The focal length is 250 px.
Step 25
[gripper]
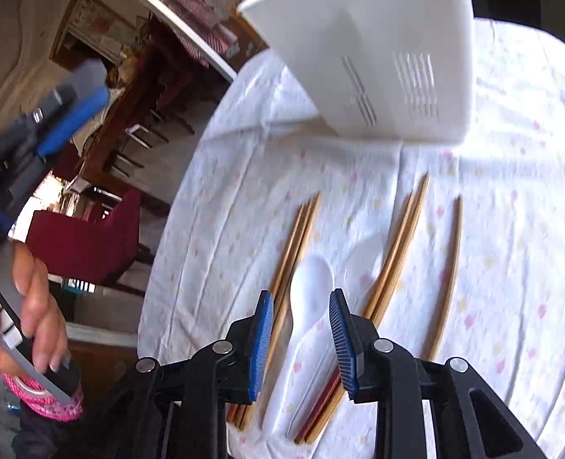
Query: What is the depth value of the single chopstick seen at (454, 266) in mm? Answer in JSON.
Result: {"answer_mm": 149}
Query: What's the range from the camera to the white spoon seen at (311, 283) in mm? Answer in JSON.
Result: {"answer_mm": 207}
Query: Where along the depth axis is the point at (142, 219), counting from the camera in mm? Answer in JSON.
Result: {"answer_mm": 2117}
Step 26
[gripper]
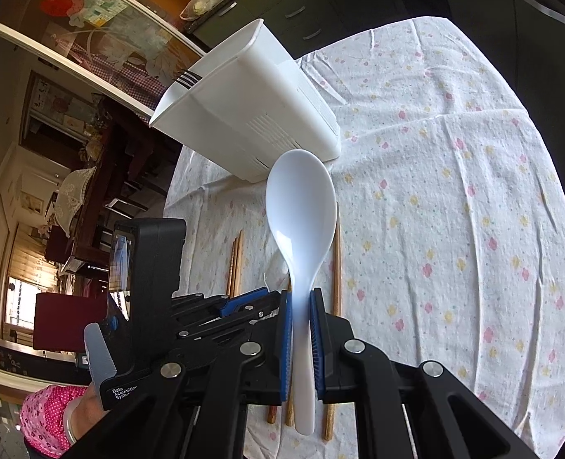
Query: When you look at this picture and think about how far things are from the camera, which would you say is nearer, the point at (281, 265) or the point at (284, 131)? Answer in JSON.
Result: {"answer": "point at (284, 131)"}
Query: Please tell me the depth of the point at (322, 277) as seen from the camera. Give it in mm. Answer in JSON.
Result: {"answer_mm": 234}
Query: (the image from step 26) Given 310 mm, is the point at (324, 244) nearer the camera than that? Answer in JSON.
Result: {"answer": true}
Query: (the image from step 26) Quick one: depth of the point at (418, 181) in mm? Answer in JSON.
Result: {"answer_mm": 205}
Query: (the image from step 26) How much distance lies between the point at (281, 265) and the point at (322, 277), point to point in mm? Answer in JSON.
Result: {"answer_mm": 51}
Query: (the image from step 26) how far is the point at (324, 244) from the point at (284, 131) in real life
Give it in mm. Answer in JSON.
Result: {"answer_mm": 139}
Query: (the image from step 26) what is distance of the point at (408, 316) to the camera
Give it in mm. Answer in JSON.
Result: {"answer_mm": 176}
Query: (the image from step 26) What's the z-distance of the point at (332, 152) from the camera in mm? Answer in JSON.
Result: {"answer_mm": 257}
